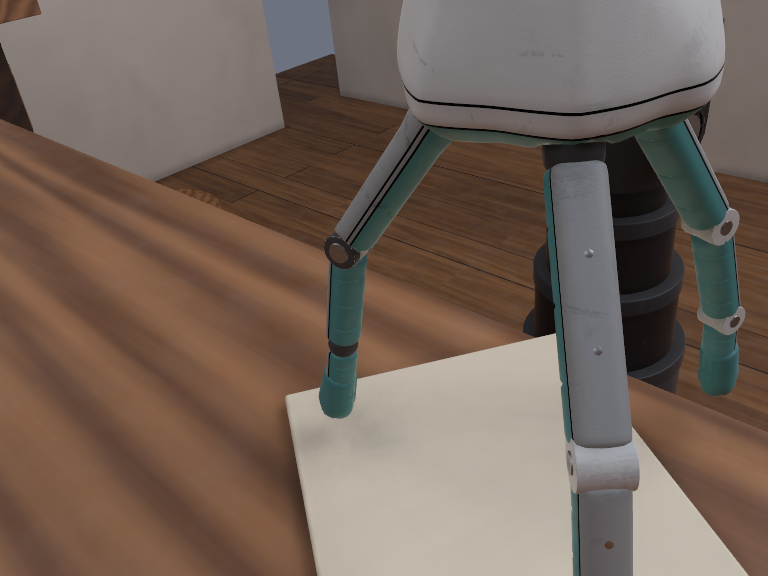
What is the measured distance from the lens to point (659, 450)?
1.045 feet

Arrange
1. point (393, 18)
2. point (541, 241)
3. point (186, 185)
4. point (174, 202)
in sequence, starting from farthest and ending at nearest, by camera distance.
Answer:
point (393, 18) > point (186, 185) > point (541, 241) > point (174, 202)

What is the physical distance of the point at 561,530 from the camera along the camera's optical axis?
0.914 ft

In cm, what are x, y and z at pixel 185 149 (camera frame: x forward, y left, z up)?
(295.0, 81.7, 57.0)

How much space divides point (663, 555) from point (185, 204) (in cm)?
45.7

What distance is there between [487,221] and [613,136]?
2.185 m

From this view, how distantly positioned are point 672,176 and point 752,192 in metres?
2.362

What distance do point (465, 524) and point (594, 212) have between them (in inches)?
6.46

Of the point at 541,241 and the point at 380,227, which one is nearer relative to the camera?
the point at 380,227

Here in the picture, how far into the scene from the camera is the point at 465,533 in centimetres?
28.2

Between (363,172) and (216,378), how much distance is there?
2420 millimetres

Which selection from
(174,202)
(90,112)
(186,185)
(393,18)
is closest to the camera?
(174,202)

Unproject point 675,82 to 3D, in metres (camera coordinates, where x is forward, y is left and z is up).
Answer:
(0.164, -0.067, 0.047)

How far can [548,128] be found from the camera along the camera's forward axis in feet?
0.538

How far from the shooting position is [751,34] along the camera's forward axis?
2186 mm

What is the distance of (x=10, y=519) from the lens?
322 millimetres

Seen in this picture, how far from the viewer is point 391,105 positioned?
11.138ft

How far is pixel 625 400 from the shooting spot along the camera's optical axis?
0.538 ft

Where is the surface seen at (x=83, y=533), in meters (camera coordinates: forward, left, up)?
(0.311, 0.131, -0.107)

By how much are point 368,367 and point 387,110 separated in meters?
3.087

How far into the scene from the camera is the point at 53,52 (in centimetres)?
245.9

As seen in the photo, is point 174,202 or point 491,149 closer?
point 174,202

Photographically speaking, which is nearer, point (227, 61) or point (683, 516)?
point (683, 516)
